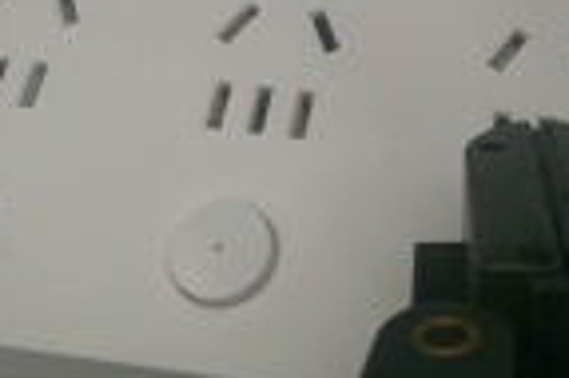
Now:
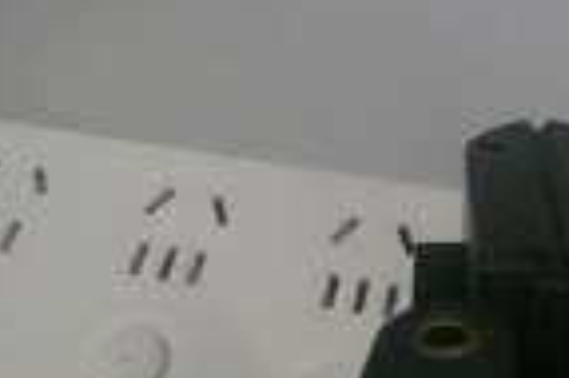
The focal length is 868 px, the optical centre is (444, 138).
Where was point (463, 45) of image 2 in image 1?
out of view
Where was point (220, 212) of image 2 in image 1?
[67, 8]
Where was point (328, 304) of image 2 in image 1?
[214, 123]
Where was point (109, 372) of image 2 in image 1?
out of view
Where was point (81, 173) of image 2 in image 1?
out of view
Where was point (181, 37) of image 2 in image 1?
out of view
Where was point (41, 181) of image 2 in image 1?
out of view
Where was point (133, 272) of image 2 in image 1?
out of view
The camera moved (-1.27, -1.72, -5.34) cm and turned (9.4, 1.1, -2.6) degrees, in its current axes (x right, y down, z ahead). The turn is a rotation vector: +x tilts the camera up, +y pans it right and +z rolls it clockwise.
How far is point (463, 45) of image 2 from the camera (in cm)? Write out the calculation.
Match in image 1: out of view, so can't triangulate
Depth ≈ 25.7 cm
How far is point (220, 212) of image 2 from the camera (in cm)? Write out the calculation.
Match in image 1: (67, 8)
Lens distortion: small
Corrected for the turn = (67, 8) rotated by (-9.4, -1.1, 2.6) degrees = (55, 134)
Shift in x = 55 − 220 = -165 px
Pixels from centre = 55 − 444 = -389 px
Depth = (focal length × move right − pixels from centre × move ahead) / shift = (868 × (-1.27) − (-389) × (-5.34)) / (-165) = (-1102.36 − 2077.26) / (-165) = -3179.62 / (-165) = 19.3 cm
